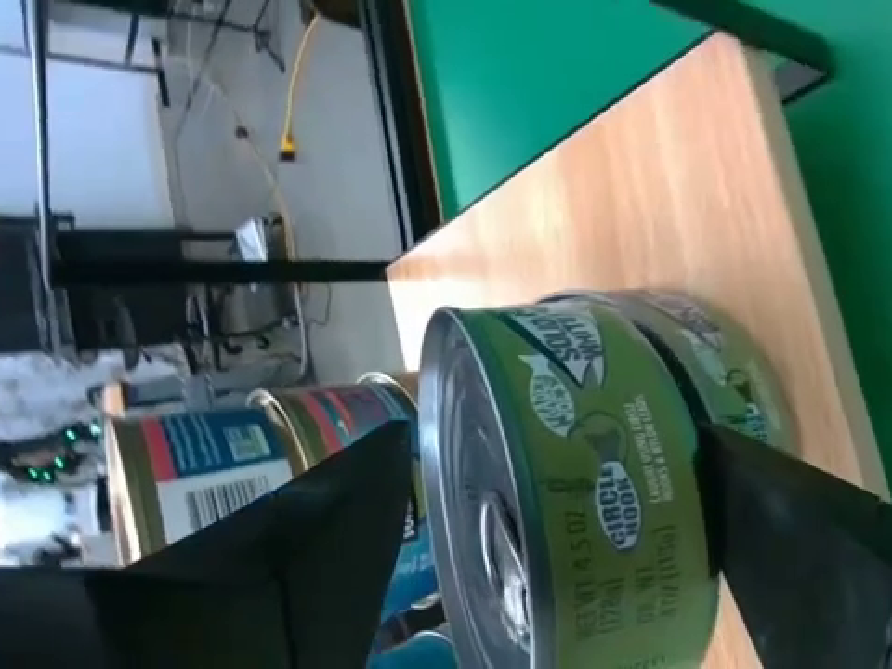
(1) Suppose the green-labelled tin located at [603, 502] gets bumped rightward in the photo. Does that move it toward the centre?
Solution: No
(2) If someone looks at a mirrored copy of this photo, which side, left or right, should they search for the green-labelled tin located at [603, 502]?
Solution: Left
